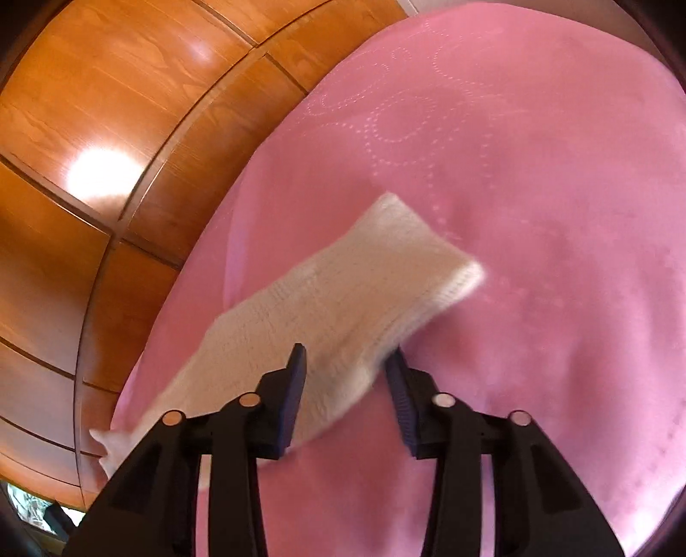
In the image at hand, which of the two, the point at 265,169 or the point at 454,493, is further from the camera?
the point at 265,169

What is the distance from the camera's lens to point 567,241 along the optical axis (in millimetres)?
86

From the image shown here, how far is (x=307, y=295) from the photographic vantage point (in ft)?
0.53

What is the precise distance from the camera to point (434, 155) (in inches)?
5.91

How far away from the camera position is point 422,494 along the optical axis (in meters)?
0.08

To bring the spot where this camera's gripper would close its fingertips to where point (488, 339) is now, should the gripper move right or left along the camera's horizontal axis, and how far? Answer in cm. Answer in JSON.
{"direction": "right", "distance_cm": 6.2}

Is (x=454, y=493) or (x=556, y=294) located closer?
(x=454, y=493)

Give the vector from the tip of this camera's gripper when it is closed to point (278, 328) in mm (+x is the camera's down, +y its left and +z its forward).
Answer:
(-11, 41, 35)

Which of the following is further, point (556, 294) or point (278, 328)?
point (278, 328)

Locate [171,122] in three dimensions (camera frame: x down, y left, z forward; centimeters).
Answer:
(-24.1, 24.7, 26.9)

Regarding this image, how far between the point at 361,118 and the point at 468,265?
18.5 cm

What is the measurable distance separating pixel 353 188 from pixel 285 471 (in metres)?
0.19

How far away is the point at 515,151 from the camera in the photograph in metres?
0.12

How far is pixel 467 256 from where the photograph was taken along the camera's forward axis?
0.375 feet

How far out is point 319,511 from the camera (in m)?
0.10

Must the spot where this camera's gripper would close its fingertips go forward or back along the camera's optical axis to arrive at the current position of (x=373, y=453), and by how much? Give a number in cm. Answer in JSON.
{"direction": "back", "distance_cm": 2.5}

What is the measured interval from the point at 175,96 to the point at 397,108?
317mm

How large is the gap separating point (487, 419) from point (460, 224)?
95 mm

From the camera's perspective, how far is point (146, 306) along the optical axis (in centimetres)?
39.0

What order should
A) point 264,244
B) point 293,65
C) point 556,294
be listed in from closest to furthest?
point 556,294
point 264,244
point 293,65

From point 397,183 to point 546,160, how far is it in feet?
0.32

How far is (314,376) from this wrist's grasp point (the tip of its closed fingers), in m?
0.02

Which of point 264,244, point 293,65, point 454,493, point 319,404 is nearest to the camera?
point 454,493

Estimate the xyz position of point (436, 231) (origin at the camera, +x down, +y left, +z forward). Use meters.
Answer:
(-0.030, -0.050, 0.132)

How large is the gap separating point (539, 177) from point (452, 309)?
0.09 metres

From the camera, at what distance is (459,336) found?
107 millimetres

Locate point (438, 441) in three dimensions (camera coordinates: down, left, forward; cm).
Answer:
(4.3, -2.7, 6.2)
